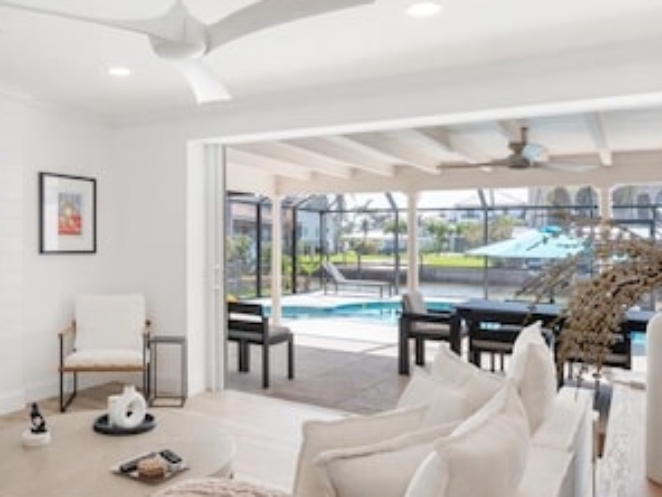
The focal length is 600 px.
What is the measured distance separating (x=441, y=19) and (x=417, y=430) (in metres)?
2.25

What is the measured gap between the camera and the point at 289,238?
38.1 ft

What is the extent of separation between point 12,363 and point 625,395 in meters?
4.10

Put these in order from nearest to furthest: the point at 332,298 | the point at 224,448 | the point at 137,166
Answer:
the point at 224,448 < the point at 137,166 < the point at 332,298

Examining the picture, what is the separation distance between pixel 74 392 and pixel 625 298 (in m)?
4.17

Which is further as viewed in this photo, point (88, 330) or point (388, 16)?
point (88, 330)

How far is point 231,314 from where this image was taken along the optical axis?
5.74 metres

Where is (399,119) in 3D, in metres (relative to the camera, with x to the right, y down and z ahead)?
(0.44, -0.89, 4.27)

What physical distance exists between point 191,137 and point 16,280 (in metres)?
1.82

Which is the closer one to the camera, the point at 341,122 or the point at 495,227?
the point at 341,122

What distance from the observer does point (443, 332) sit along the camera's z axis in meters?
5.93

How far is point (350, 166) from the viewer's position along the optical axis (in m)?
8.51

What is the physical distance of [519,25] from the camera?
130 inches

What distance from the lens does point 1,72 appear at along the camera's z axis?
12.7 feet

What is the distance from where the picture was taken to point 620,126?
240 inches

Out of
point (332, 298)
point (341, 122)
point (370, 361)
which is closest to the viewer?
point (341, 122)

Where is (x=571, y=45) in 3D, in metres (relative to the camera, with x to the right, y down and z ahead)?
(1.34, -1.16, 3.66)

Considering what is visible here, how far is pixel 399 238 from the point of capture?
1182 cm

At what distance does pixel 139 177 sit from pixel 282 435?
8.70ft

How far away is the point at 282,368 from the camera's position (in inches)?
244

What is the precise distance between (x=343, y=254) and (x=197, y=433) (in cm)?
1002

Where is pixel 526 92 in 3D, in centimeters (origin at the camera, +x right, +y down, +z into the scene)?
(116, -95, 387)

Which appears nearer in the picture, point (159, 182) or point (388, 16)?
point (388, 16)
